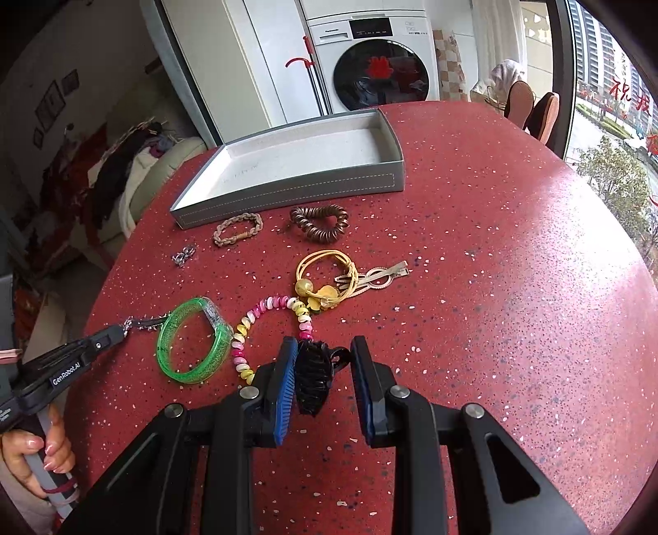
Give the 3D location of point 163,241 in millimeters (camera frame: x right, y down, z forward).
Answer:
(-228, -57, 311)

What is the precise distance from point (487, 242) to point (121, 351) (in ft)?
1.252

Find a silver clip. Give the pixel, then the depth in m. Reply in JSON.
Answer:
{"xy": [383, 275], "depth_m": 0.182}

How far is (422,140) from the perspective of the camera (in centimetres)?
31.1

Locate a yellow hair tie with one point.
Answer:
(325, 280)

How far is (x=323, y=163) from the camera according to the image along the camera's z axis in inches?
12.18

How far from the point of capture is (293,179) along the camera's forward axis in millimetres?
240

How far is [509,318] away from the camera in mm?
140

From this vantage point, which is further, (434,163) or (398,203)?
(434,163)

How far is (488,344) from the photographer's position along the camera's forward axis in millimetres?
135

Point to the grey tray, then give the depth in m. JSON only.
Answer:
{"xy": [288, 187], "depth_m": 0.249}

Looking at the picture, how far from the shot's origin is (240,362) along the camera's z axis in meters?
0.165

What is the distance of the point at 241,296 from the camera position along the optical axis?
209 mm

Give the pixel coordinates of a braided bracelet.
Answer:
(237,229)

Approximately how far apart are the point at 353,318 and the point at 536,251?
175 millimetres

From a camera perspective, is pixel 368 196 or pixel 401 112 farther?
pixel 401 112

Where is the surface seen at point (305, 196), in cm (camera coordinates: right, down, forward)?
(-1.7, -9.0, 25.8)

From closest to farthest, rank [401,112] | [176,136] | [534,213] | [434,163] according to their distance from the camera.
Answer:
[534,213]
[434,163]
[401,112]
[176,136]

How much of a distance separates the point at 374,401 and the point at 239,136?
49.44 inches

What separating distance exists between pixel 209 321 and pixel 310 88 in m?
1.362

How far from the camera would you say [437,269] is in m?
0.179

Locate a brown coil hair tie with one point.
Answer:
(321, 222)
